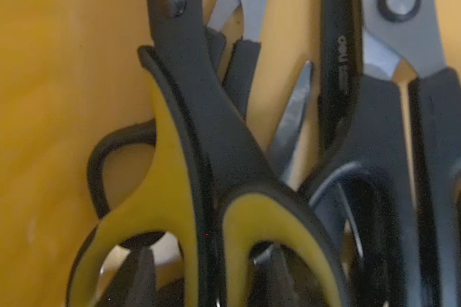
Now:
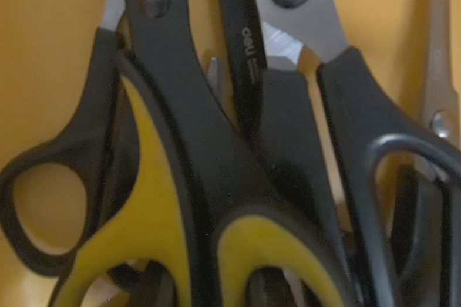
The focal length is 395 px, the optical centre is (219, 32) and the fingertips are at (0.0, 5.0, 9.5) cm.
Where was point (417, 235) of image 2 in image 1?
out of view
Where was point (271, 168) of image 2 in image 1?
[356, 169]
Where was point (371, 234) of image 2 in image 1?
[444, 243]
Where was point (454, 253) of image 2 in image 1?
out of view
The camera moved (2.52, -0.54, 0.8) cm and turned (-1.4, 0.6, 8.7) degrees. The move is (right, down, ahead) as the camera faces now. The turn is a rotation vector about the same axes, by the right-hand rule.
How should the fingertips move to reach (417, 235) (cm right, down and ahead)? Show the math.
Same point in image 1: out of view, so can't triangulate
Estimated depth ≈ 9.7 cm
Right of the camera ≈ 4.8 cm
Down from the camera ≈ 4.6 cm
From the fingertips = (right, down, depth) - fingertips = (4.8, 4.6, 9.7) - (0.0, 5.0, 9.5) = (4.8, -0.4, 0.2) cm
Between the fingers? maybe
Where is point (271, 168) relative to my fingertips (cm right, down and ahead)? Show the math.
Same point in image 1: (356, 169)
Lens distortion: small
With the camera's turn undone = (356, 169) rotated by (1.4, -0.6, -8.7) degrees = (369, 136)
Disparity in x = 369 - 271 = 98 px
Pixels from centre = 369 - 219 = 150 px
Depth = (focal length · move right - pixels from centre · move ahead) / disparity = (395 · 2.52 - 150 · 0.8) / 98 = (995.4 - 120) / 98 = 875.4 / 98 = 8.9 cm
Right of the camera ≈ 1.2 cm
Down from the camera ≈ 2.9 cm
From the fingertips = (right, down, depth) - fingertips = (1.2, 2.9, 8.9) - (0.0, 5.0, 9.5) = (1.2, -2.1, -0.6) cm
Between the fingers? no
